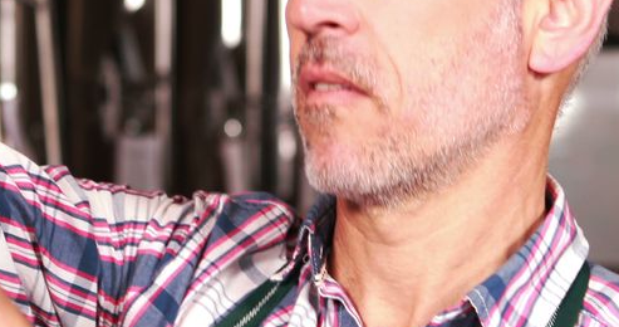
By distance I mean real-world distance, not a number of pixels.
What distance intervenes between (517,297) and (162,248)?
0.42 meters

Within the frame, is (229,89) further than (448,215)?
Yes

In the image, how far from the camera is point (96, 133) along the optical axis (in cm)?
362

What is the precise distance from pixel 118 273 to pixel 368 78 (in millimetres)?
370

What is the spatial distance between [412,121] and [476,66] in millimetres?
90

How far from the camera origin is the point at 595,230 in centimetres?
700

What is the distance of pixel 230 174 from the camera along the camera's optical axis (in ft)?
16.8

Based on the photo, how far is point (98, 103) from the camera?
361 cm

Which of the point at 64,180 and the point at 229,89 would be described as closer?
the point at 64,180

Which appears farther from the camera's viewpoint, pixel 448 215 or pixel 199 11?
pixel 199 11

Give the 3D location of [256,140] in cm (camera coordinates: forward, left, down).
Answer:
(555, 22, -10)

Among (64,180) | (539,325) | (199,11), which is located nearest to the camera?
(539,325)

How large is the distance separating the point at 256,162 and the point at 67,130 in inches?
107

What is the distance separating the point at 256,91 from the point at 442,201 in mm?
4197

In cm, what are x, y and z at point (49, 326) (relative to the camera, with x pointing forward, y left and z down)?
(146, 28, 18)

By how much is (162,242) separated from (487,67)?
1.34 feet

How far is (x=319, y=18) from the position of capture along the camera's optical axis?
1.31m

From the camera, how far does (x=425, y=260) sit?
1.37m

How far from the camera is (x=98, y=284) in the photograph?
57.6 inches

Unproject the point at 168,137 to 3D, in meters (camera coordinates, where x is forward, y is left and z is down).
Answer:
(4.40, 0.46, -0.08)

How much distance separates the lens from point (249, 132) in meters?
5.33

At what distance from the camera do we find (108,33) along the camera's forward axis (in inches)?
144

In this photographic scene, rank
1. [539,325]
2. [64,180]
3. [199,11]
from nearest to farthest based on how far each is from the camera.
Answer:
1. [539,325]
2. [64,180]
3. [199,11]
